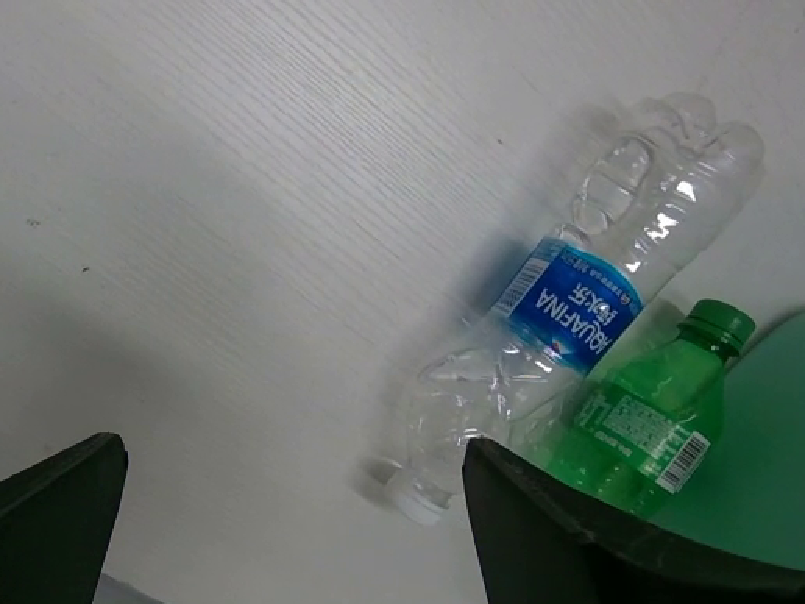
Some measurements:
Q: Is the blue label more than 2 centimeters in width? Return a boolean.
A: True
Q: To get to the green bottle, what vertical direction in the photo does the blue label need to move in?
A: Down.
